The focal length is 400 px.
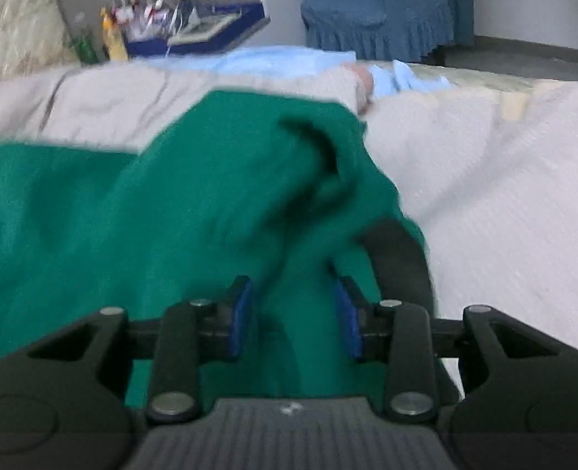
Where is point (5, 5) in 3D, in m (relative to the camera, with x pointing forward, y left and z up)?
(0.844, 0.847, 0.644)

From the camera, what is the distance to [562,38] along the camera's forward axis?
1342 millimetres

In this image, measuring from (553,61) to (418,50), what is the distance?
2.835 feet

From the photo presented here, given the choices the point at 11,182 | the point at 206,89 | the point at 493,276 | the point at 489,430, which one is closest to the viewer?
the point at 489,430

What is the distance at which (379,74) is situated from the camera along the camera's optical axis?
488mm

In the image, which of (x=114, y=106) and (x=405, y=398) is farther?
(x=114, y=106)

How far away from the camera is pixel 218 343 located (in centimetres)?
9.1

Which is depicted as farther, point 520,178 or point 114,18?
point 114,18

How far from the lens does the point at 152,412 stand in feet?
0.187

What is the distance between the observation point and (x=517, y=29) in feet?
4.676

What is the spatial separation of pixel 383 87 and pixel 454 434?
1.519ft

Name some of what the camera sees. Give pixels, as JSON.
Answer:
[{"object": "green hoodie", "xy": [155, 222]}]

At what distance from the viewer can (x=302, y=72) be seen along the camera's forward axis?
1.832 ft

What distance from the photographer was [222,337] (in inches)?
3.57

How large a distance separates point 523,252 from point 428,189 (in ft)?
0.311

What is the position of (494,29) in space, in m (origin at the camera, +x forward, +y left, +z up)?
(1.475, -0.916, 0.882)

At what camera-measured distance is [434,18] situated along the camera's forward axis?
3.539 feet

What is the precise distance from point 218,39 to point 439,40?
0.709 meters
